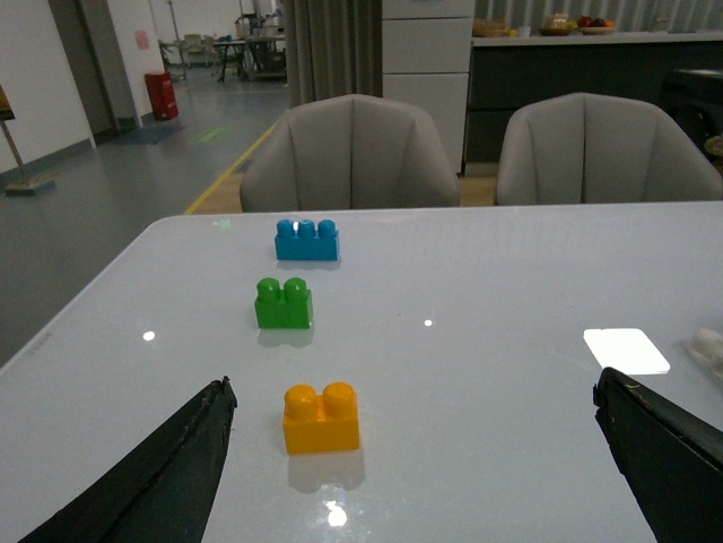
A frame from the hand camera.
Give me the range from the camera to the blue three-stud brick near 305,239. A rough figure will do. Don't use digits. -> six hundred ninety-three millimetres
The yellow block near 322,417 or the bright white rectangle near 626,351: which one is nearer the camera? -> the yellow block
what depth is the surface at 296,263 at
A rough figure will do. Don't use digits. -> seven hundred ten millimetres
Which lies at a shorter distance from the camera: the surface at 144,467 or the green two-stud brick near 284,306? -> the surface at 144,467
